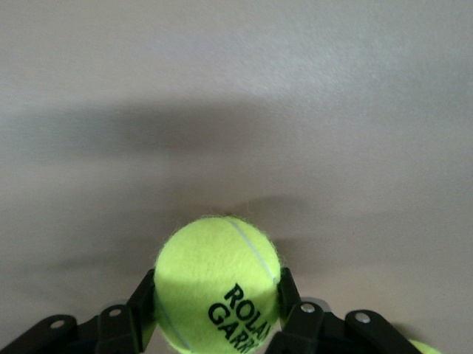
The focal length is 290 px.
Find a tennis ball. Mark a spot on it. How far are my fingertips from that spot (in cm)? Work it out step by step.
Where the fingertips would meet: pixel (219, 282), depth ≈ 16.4 cm
Tennis ball: pixel (217, 269), depth ≈ 12.2 cm
Ahead = object depth - fingertip depth = 12.2 - 16.4 = -4.2 cm
Right of the fingertips ≈ 0.2 cm
Down from the fingertips ≈ -2.1 cm
Total distance = √(ahead² + right² + down²) = √((-4.2)² + 0.2² + (-2.1)²) = 4.7 cm
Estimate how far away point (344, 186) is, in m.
0.170
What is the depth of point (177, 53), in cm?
15.1
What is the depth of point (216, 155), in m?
0.165
